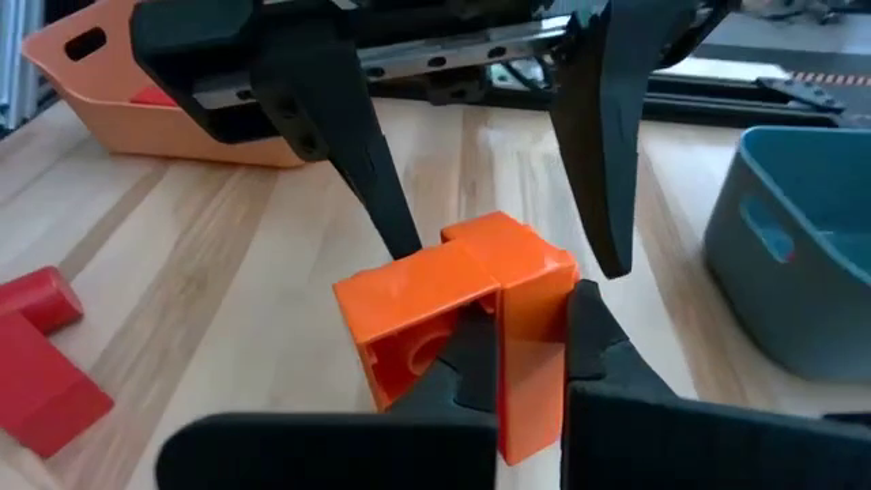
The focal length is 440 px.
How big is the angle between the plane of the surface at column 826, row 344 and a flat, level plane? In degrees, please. 82 degrees.
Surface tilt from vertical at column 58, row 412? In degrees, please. 0 degrees.
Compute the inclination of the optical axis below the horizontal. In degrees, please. 44 degrees.
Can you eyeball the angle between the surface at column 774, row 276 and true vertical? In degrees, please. 9 degrees.
